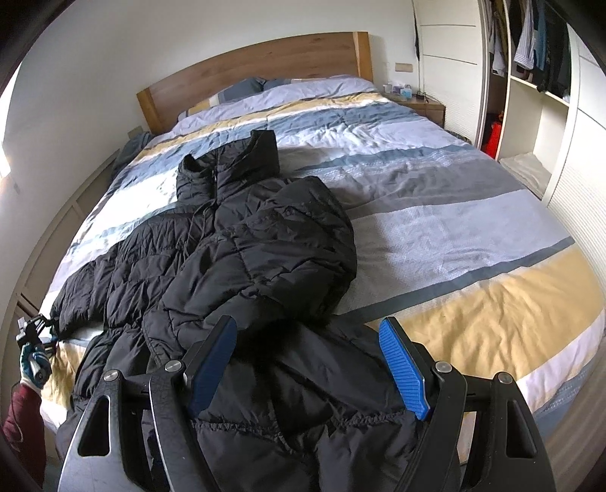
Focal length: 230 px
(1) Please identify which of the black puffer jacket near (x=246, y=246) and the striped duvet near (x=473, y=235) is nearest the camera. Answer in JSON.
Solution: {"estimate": "black puffer jacket"}
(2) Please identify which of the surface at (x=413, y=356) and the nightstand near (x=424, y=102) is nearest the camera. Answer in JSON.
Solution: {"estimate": "surface at (x=413, y=356)"}
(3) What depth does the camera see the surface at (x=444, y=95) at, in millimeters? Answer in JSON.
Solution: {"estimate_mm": 1240}
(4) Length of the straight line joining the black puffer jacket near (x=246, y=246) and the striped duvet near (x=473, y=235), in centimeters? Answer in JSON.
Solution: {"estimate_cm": 39.0}
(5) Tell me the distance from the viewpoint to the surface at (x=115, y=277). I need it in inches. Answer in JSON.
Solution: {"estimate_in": 14.7}
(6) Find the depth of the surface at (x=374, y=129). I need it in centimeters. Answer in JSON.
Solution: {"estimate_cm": 74.8}
